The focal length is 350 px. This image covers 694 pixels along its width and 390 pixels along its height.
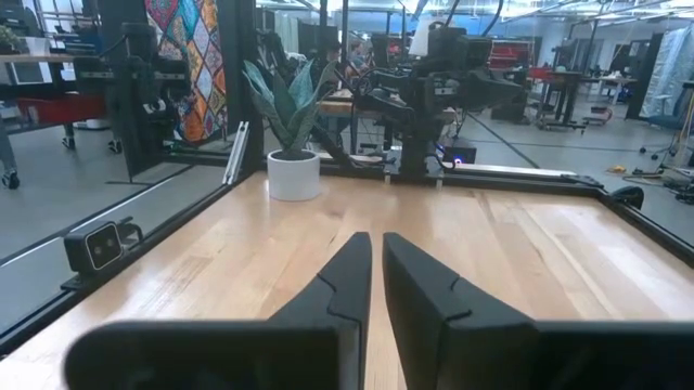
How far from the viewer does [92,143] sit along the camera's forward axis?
3882 mm

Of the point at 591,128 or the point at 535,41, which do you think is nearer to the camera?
the point at 535,41

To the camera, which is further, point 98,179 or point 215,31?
point 215,31

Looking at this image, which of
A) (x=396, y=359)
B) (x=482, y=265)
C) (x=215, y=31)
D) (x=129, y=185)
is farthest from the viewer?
(x=215, y=31)

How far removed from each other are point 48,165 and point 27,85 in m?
0.709

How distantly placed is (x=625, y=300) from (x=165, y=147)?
0.920 meters

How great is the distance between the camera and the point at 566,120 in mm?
4823

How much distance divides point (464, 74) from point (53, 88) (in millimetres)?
4022

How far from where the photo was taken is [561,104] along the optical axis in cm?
478.8

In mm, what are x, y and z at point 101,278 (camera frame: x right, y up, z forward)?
(-271, -96, 386)

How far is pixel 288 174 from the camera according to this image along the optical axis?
614 millimetres

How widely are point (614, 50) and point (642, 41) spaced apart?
278mm

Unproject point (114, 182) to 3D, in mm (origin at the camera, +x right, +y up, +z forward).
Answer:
(-1859, 74, 2801)

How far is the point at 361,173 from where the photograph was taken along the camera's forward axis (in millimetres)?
770

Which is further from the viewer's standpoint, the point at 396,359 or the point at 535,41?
the point at 535,41

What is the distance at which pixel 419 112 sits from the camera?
2.259 ft

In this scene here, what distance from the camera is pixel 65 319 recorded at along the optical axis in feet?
1.104

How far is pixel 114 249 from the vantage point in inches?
16.02

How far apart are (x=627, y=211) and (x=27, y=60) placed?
3.782m

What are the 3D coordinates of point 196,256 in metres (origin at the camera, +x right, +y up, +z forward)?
(-0.192, -0.083, 0.452)

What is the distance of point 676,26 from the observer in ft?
13.373

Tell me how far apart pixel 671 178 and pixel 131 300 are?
437.6 cm

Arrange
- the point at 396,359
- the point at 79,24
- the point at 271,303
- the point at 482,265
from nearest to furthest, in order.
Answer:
the point at 396,359 → the point at 271,303 → the point at 482,265 → the point at 79,24
